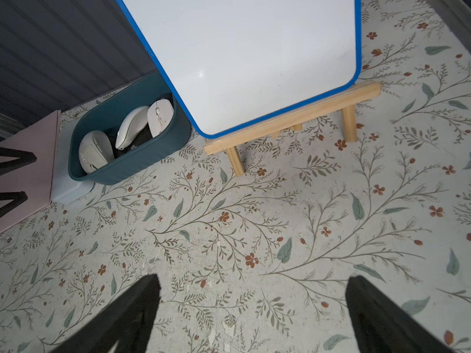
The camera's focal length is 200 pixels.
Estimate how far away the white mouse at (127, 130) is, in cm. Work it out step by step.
Real span ≈ 10.0 cm
Edge pixels: (115, 145), (148, 106)
Span in the image = sqrt((148 - 115)^2 + (145 - 106)^2) = 51 px
Depth = focal length * real span / span in the image = 200 * 10.0 / 51 = 39.2 cm
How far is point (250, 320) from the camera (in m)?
0.256
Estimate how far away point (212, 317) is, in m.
0.270
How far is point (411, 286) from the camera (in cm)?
22.1
